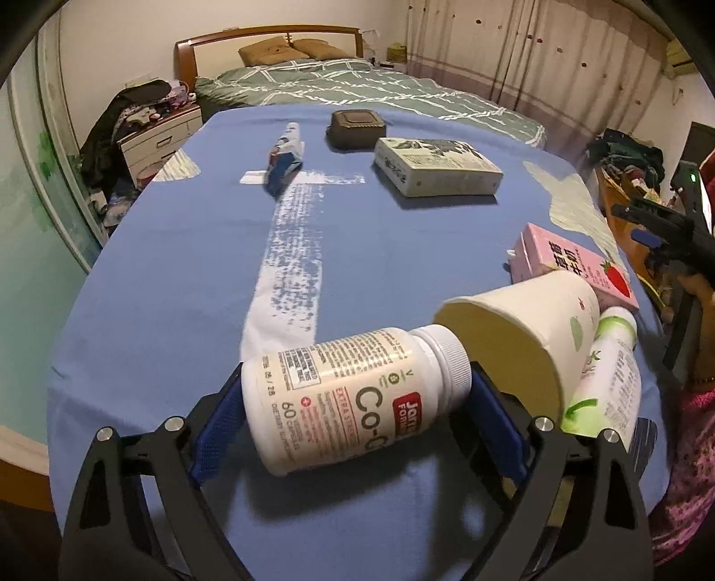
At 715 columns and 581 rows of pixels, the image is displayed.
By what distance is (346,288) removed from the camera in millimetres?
167

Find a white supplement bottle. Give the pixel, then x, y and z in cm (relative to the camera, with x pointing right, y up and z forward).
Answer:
(340, 385), at (-0.5, -2.9, 8.5)

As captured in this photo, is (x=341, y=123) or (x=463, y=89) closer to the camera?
(x=341, y=123)

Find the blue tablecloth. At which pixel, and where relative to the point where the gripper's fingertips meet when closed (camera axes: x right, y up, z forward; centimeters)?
(179,277), offset (-11.9, 4.6, 2.9)

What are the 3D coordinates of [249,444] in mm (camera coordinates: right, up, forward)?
(-49, -69, 108)

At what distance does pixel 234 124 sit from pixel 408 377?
392 millimetres

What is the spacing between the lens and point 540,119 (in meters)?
1.87

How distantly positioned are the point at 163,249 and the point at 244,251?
72 mm

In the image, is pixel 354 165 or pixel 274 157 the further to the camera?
pixel 354 165

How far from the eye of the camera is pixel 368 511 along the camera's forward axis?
0.09 metres

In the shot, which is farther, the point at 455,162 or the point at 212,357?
the point at 455,162

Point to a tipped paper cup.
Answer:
(519,331)

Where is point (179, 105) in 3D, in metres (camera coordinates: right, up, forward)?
(-1.161, 1.259, 1.218)

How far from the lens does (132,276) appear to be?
0.508 ft

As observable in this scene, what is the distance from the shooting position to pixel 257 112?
0.32 m

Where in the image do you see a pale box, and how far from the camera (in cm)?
(436,172), 21.8 cm

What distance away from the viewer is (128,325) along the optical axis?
13.3cm

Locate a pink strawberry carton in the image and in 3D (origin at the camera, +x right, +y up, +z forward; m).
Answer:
(568, 264), at (0.147, 0.021, 0.147)

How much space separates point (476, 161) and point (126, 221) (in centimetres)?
35.3

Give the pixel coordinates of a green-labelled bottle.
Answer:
(608, 385)

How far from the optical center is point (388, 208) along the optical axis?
0.22m

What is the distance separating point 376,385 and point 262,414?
38 millimetres

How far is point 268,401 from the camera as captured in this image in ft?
0.26
